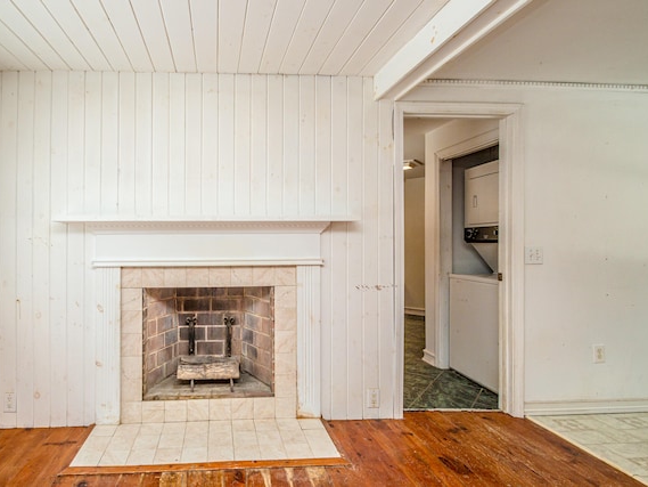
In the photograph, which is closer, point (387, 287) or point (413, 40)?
point (413, 40)

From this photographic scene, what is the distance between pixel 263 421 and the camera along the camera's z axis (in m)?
2.86

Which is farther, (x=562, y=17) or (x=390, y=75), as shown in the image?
(x=390, y=75)

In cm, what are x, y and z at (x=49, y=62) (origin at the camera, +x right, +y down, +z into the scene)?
(-160, -105, 263)

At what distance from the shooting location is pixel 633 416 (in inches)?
121

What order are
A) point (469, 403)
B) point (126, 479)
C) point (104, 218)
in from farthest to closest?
point (469, 403)
point (104, 218)
point (126, 479)

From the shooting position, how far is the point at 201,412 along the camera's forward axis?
9.37 ft

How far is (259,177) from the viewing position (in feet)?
9.56

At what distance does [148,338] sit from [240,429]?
0.83m

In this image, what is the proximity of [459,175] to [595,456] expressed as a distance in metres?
2.67

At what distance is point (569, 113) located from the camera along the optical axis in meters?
3.14

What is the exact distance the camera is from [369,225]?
2985mm

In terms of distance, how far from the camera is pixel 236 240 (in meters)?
2.87

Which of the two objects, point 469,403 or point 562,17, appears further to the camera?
point 469,403

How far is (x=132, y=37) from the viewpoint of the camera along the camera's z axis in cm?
233

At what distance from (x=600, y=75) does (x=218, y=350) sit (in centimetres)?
320

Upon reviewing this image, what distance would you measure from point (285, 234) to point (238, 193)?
395mm

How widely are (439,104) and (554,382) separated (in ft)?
6.61

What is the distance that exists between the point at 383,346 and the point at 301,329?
546 millimetres

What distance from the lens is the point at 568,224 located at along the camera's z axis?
3.13m

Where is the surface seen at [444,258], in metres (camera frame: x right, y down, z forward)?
(1.14, 0.14, 4.35)

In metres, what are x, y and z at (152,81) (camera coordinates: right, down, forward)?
(-1.07, -1.01, 2.83)

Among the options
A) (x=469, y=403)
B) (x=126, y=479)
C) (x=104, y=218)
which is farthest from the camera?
(x=469, y=403)
